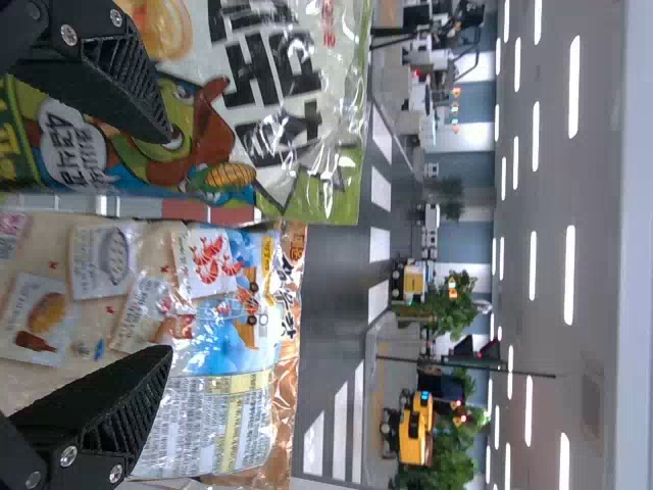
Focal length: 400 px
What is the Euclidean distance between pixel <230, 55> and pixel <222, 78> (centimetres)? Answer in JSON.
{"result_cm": 1.3}

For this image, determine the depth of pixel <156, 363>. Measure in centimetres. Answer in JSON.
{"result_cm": 13.9}

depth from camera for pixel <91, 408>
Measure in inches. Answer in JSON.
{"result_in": 4.2}

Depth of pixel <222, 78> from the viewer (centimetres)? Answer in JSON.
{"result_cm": 22.0}

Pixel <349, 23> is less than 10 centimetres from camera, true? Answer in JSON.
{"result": false}

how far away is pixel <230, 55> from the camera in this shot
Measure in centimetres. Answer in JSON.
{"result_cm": 22.0}

